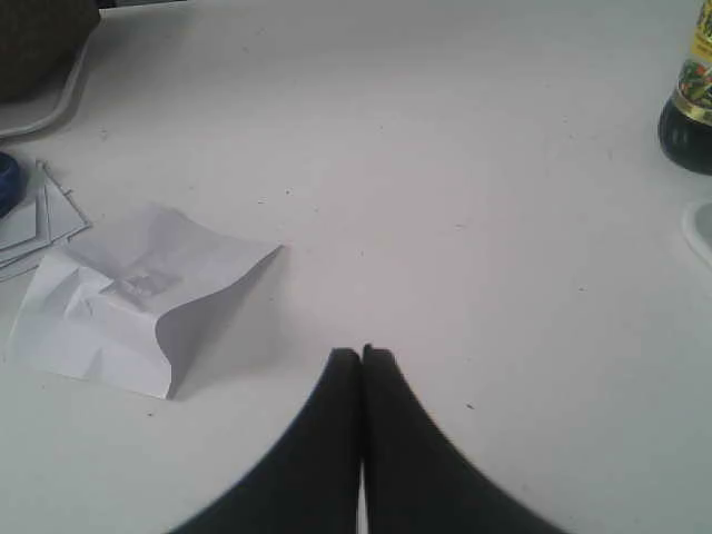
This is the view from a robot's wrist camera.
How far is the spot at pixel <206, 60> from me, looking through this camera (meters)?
0.539 m
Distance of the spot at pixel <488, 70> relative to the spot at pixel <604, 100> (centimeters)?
10.0 cm
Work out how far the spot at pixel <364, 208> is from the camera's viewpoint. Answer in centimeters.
35.8 cm
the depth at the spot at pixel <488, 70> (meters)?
0.476 m
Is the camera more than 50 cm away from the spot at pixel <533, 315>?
no
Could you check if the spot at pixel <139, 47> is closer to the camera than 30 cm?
no
